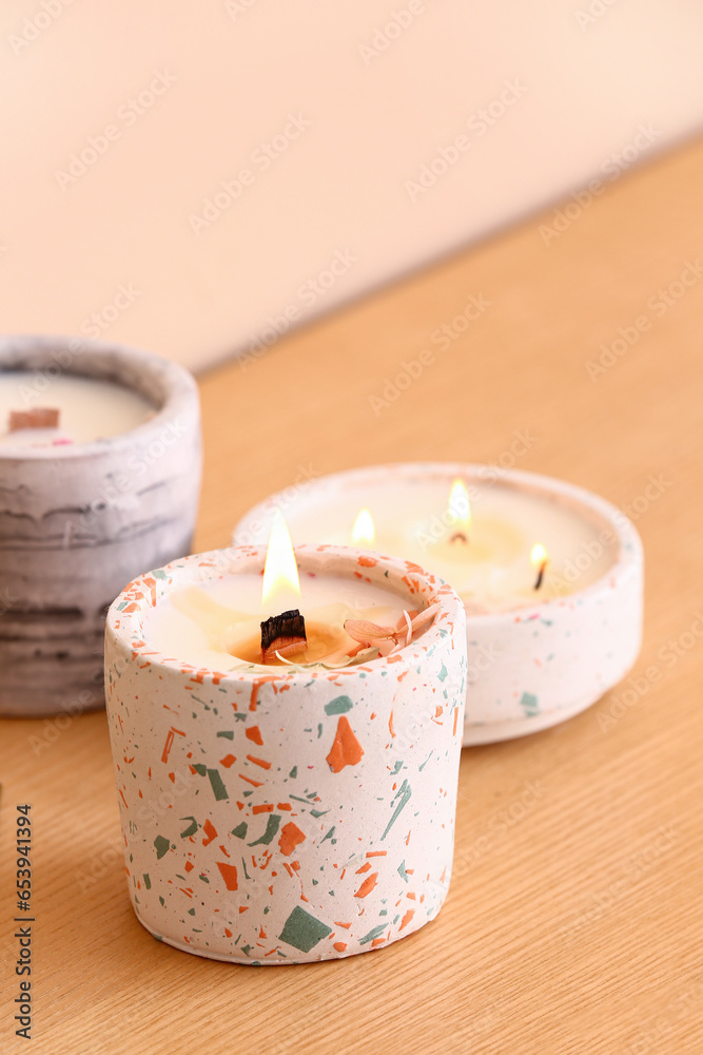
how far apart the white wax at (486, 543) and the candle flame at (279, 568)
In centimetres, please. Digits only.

10.9

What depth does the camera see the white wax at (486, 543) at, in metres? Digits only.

0.577

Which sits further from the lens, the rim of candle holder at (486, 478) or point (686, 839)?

rim of candle holder at (486, 478)

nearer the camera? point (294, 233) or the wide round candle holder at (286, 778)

wide round candle holder at (286, 778)

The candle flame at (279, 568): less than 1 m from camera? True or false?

true

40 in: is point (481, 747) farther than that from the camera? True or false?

false

